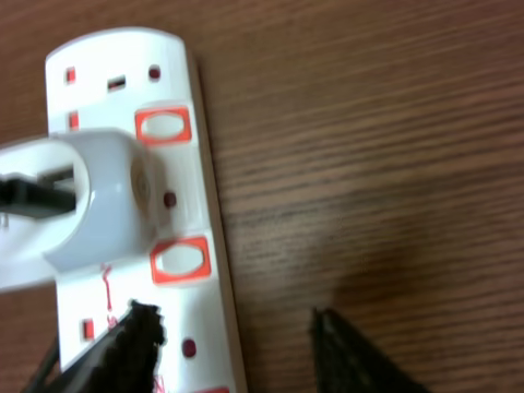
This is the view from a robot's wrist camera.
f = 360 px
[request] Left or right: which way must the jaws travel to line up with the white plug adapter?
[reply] left
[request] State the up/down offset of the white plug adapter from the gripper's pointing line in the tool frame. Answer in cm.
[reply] 1.1 up
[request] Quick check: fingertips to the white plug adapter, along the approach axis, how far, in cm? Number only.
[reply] 1.8
